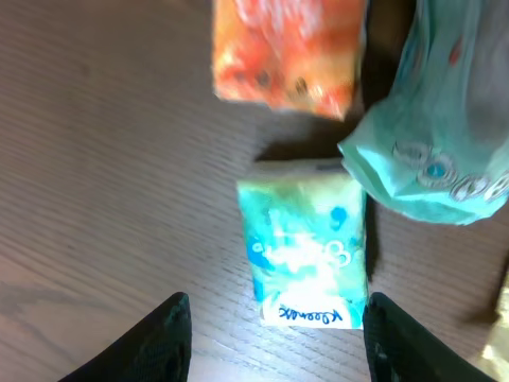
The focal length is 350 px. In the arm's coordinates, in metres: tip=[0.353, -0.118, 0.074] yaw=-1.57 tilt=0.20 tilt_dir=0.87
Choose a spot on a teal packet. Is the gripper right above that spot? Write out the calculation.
Teal packet: at (300, 195)
Spot straight below the gripper: (288, 240)
Offset right in the image ≈ 0.004 m
Offset up in the image ≈ 0.019 m
Image right, in the arm's axes = (cos(yaw), sin(yaw)) = (cos(-1.57), sin(-1.57)) = (0.001, -1.000)
Image up, in the arm's axes = (-sin(yaw), cos(yaw)) = (1.000, 0.001)
Move = offset right × image right + offset up × image up = 0.004 × (0.001, -1.000) + 0.019 × (1.000, 0.001) = (0.019, -0.004) m
Target = tip + move = (0.353, -0.118) + (0.019, -0.004) = (0.372, -0.122) m
Length of the move = √(0.019² + (-0.004)²) = 0.019 m
Lined up (within 0.02 m)? 0.019 < 0.02, so yes
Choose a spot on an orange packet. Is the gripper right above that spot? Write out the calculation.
Orange packet: at (288, 41)
Spot straight below the gripper: (288, 240)
Offset right in the image ≈ -0.002 m
Offset up in the image ≈ 0.073 m
Image right, in the arm's axes = (cos(yaw), sin(yaw)) = (cos(-1.57), sin(-1.57)) = (0.001, -1.000)
Image up, in the arm's axes = (-sin(yaw), cos(yaw)) = (1.000, 0.001)
Move = offset right × image right + offset up × image up = -0.002 × (0.001, -1.000) + 0.073 × (1.000, 0.001) = (0.073, 0.002) m
Target = tip + move = (0.353, -0.118) + (0.073, 0.002) = (0.426, -0.116) m
Length of the move = √(0.073² + 0.002²) = 0.073 m
Lined up (within 0.02 m)? 0.073 ≥ 0.02, so no
